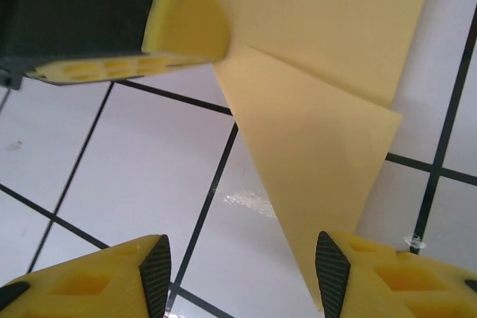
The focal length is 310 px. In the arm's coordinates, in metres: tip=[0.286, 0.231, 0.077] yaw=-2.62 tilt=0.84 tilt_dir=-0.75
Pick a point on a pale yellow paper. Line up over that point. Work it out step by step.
Pale yellow paper: pixel (318, 141)
Spot straight below the gripper: (286, 246)
Error right in the picture ~ 0.022 m
Error up in the picture ~ 0.046 m
Picture right, in the arm's axes = (cos(yaw), sin(yaw)) = (cos(-2.62), sin(-2.62)) = (-0.867, -0.498)
Picture up, in the arm's axes = (-sin(yaw), cos(yaw)) = (0.498, -0.867)
Move = error right * picture right + error up * picture up = 0.022 * (-0.867, -0.498) + 0.046 * (0.498, -0.867) = (0.004, -0.051) m
Target = tip + move = (0.286, 0.231) + (0.004, -0.051) = (0.290, 0.180) m
Distance to move = sqrt(0.004**2 + (-0.051)**2) = 0.051 m
Already lined up (within 0.02 m)? 0.051 >= 0.02, so no
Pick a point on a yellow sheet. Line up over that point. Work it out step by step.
Yellow sheet: pixel (324, 13)
Spot straight below the gripper: (286, 246)
Error right in the picture ~ 0.032 m
Error up in the picture ~ 0.119 m
Picture right, in the arm's axes = (cos(yaw), sin(yaw)) = (cos(-2.62), sin(-2.62)) = (-0.867, -0.498)
Picture up, in the arm's axes = (-sin(yaw), cos(yaw)) = (0.498, -0.867)
Move = error right * picture right + error up * picture up = 0.032 * (-0.867, -0.498) + 0.119 * (0.498, -0.867) = (0.032, -0.119) m
Target = tip + move = (0.286, 0.231) + (0.032, -0.119) = (0.318, 0.112) m
Distance to move = sqrt(0.032**2 + (-0.119)**2) = 0.123 m
Already lined up (within 0.02 m)? 0.123 >= 0.02, so no
